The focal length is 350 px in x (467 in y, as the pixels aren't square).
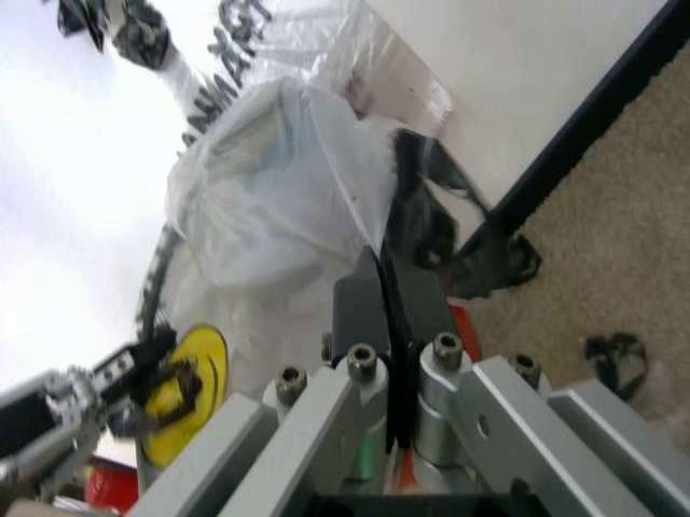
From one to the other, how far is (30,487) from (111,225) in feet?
1.246

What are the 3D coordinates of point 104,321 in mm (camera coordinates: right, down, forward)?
(-425, 80, 619)

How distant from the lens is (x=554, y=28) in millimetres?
405

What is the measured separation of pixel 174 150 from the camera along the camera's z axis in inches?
17.24

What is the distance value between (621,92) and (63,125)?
0.713m

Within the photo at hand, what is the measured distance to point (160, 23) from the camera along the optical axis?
0.370 metres

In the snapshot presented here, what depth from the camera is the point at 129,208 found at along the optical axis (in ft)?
1.663

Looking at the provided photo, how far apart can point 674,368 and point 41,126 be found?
0.741 m

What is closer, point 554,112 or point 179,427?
point 179,427

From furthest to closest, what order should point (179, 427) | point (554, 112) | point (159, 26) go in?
point (554, 112)
point (159, 26)
point (179, 427)

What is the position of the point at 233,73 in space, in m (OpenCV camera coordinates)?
(-0.122, -0.159, 0.392)

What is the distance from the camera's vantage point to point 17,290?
1.897ft

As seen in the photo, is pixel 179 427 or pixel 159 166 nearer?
pixel 179 427

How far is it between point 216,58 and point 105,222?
281 mm

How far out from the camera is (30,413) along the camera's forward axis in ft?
0.721

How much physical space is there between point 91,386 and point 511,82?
49.3 cm

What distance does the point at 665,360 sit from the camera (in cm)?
33.3

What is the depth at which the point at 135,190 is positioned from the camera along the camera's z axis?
492 mm

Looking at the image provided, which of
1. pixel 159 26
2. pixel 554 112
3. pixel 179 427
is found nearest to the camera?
pixel 179 427

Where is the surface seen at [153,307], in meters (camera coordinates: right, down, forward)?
(-0.161, 0.029, 0.298)

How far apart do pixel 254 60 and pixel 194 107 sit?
0.087 metres

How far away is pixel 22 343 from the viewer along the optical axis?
640 mm
